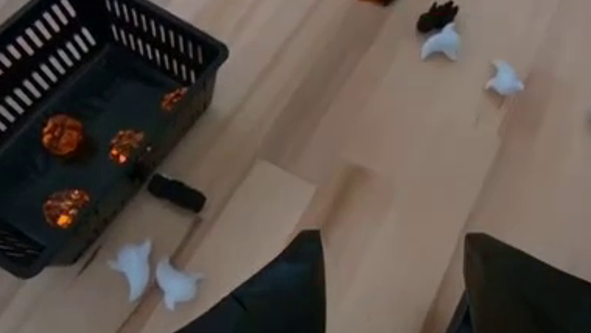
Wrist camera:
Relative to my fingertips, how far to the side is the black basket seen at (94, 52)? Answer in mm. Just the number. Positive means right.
-187
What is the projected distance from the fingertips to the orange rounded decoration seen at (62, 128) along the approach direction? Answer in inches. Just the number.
7.6
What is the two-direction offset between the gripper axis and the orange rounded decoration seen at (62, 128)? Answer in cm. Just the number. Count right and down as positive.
-18.9, 2.2
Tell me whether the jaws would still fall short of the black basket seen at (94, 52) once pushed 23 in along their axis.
No
